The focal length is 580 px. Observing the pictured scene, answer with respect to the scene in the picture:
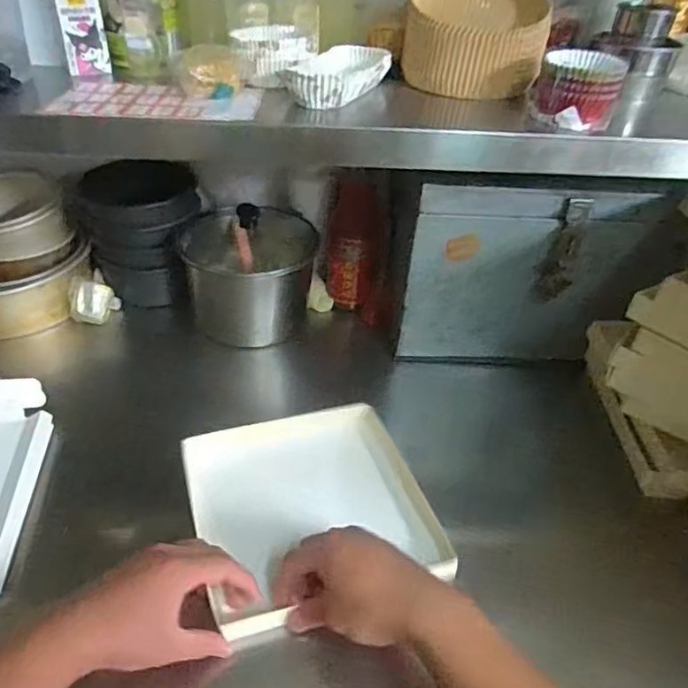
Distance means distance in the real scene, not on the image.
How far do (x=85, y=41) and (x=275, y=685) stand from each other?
0.694 metres

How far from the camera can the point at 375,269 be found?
0.855m

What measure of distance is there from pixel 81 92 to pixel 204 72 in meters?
0.142

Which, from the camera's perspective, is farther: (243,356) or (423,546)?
(243,356)

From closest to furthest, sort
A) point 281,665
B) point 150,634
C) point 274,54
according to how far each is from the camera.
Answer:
point 150,634 < point 281,665 < point 274,54

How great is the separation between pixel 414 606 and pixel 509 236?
43.7 cm

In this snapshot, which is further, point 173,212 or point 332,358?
point 332,358

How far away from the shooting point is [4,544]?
0.509 m

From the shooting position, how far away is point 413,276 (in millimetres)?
719

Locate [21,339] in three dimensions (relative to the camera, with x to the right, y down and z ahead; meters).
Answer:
(-0.469, -0.006, 0.811)

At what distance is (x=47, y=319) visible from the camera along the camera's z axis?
30.63 inches

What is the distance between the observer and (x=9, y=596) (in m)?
0.489

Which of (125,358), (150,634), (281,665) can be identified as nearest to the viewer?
(150,634)

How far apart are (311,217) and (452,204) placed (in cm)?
24.6

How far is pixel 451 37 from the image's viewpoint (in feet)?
2.053

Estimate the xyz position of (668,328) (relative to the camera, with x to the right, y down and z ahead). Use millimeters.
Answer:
(303, -14, 561)

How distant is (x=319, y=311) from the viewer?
0.863 metres

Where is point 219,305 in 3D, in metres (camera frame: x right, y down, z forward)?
(-0.176, -0.053, 0.801)

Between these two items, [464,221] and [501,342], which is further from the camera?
[501,342]

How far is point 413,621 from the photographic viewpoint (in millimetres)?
405

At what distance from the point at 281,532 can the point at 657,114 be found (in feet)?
2.109

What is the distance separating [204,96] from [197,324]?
32.7 centimetres

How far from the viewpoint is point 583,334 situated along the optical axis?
747 millimetres
